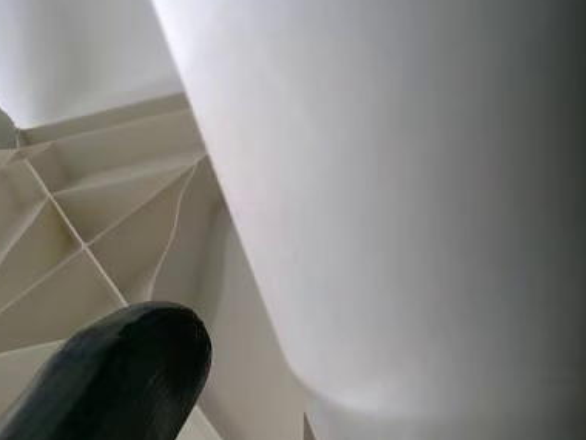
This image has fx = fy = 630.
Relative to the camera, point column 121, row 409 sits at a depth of 6.9 cm.
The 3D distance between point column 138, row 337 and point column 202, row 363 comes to 2.2 cm.
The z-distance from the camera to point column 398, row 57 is 4.5 cm.
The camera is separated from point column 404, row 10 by 4.4 cm.
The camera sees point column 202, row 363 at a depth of 9.5 cm.
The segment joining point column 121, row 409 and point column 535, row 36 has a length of 5.6 cm.
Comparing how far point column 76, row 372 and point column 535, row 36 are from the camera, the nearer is point column 535, row 36.
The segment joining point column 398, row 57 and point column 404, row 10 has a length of 0.3 cm.
